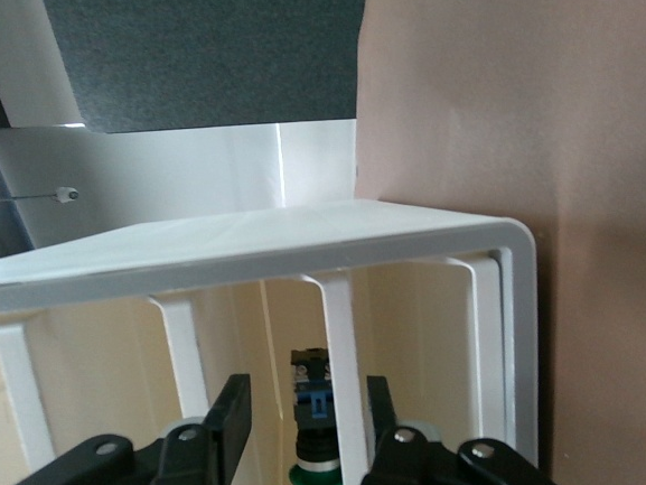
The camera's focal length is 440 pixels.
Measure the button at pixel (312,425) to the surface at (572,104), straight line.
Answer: The distance separating the button at pixel (312,425) and the surface at (572,104) is roughly 20.6 cm.
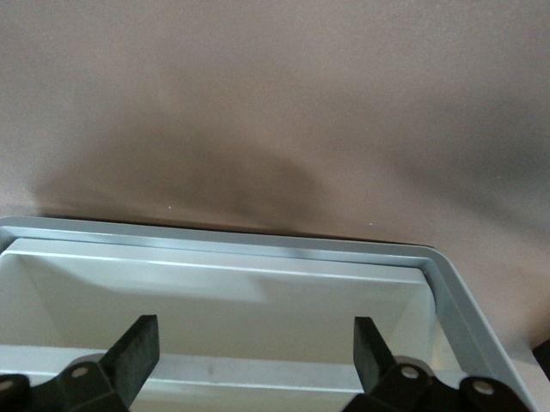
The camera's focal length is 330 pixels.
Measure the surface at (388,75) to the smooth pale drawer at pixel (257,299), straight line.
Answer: The distance separating the surface at (388,75) and the smooth pale drawer at pixel (257,299) is roughly 14.7 cm.
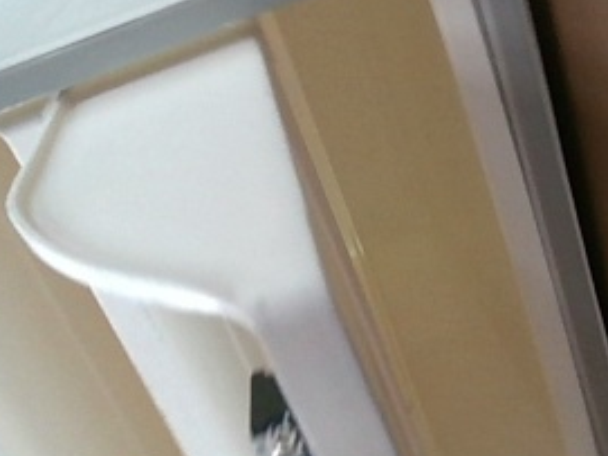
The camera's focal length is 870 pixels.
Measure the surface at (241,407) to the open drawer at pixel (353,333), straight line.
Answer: The distance separating the surface at (241,407) and the open drawer at pixel (353,333) is roughly 15.4 cm.
